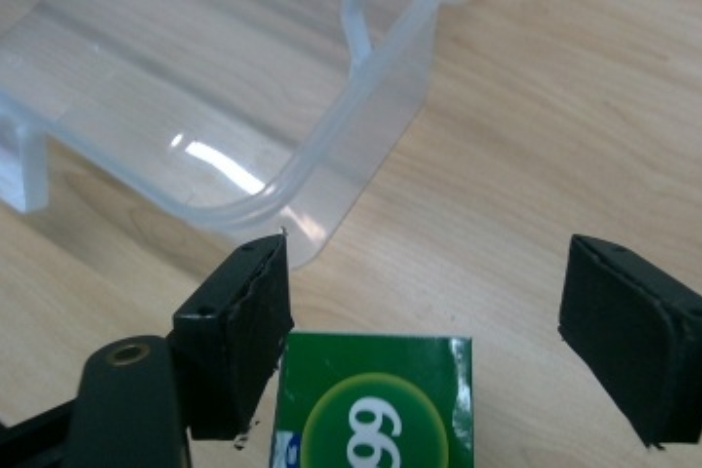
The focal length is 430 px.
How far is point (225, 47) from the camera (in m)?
0.314
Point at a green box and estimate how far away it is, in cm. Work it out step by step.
Location: (377, 390)
Endpoints: (277, 400), (470, 400)
Size in the image = 470 - 277 = 193 px
Actual size ≈ 7.2 cm
Distance = focal length · actual size / size in the image = 430 · 7.2 / 193 = 16.0 cm
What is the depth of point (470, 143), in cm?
28.3
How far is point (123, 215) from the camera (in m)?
0.271
